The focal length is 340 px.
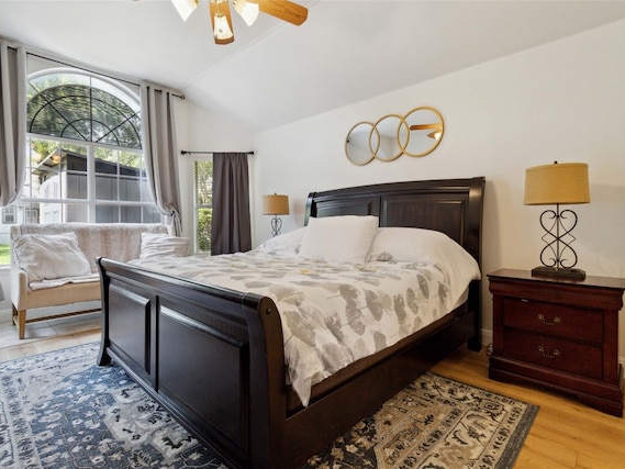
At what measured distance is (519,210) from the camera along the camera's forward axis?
2.68 metres

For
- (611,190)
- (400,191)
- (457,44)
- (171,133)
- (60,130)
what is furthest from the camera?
(171,133)

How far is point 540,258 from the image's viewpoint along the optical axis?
255 cm

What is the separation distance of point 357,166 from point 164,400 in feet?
9.56

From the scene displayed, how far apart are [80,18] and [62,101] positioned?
1.28 m

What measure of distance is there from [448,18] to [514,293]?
2.06 m

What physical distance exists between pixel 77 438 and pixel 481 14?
358 centimetres

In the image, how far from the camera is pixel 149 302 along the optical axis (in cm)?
182

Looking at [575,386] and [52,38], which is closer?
[575,386]

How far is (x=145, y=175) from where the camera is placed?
4637 millimetres

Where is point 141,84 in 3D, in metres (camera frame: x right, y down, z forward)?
(-2.23, -1.96, 4.36)

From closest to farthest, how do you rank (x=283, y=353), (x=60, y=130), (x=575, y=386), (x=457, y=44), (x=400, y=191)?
1. (x=283, y=353)
2. (x=575, y=386)
3. (x=457, y=44)
4. (x=400, y=191)
5. (x=60, y=130)

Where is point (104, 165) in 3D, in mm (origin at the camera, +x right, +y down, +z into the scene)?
(-2678, -893, 4311)

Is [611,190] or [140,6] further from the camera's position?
[140,6]

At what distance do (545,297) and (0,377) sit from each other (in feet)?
11.7

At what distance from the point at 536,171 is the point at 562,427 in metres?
1.44

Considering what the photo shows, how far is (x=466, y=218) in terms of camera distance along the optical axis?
281cm

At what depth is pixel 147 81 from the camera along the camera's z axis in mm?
4411

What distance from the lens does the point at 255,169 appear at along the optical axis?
17.0 ft

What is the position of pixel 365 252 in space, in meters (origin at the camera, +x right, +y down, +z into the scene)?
(0.42, 0.14, 2.64)

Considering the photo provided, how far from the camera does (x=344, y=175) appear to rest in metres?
3.91

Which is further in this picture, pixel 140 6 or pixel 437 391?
pixel 140 6

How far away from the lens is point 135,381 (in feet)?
6.47
